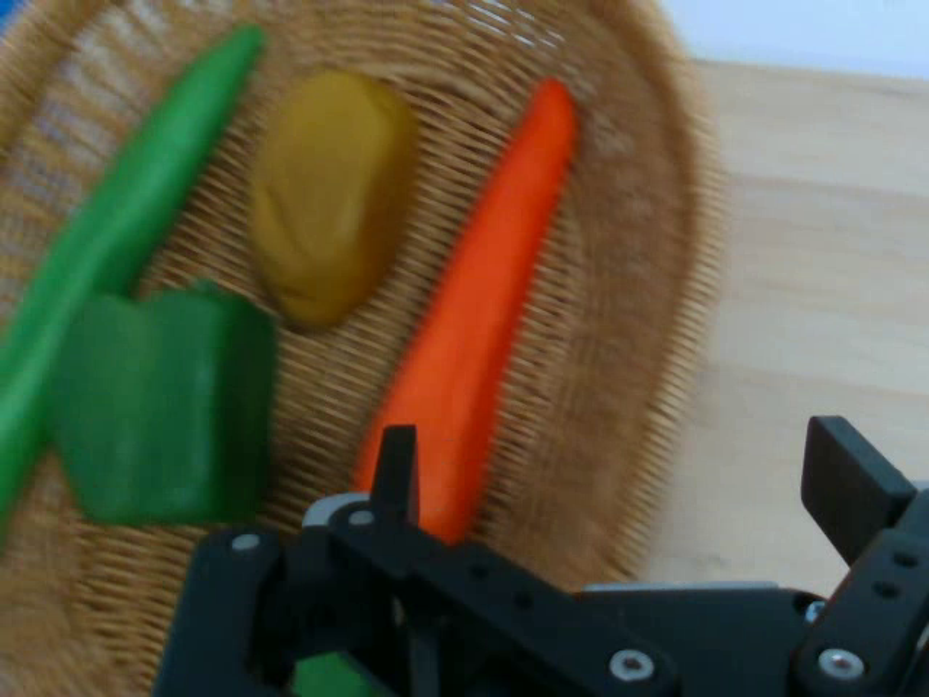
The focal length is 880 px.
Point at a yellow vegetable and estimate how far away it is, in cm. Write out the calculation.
Position in the image: (337, 156)
Edges: (315, 325), (347, 73)
Size in pixels = sqrt((347 - 315)**2 + (325 - 73)**2) = 254 px
Actual size ~ 8.9 cm
Depth = focal length * actual size / size in pixels = 880 * 8.9 / 254 = 30.8 cm
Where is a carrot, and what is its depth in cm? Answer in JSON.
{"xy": [450, 378], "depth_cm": 29.6}
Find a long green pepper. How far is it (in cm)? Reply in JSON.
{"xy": [105, 246], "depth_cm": 32.5}
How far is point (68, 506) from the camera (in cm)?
34.1
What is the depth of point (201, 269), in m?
0.36
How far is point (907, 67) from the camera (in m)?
0.34
